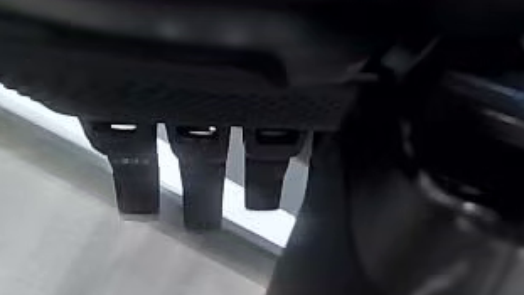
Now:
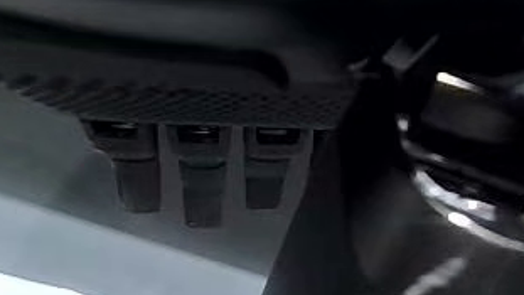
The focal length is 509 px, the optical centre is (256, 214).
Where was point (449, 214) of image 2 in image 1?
moved
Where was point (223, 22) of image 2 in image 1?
on the gripper
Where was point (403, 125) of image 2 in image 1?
on the gripper
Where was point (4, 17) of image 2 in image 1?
on the gripper
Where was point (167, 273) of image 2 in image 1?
out of view
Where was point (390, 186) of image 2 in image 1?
on the gripper
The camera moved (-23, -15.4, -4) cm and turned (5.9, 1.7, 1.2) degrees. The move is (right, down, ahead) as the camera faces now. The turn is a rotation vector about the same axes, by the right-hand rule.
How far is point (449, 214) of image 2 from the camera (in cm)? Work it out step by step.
Same point in image 1: it moved, so can't triangulate
Depth by eye ≈ 5.4 cm
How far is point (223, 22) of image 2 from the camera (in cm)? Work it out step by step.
Same point in image 1: it moves with the camera, so can't triangulate
Depth by eye ≈ 5.7 cm
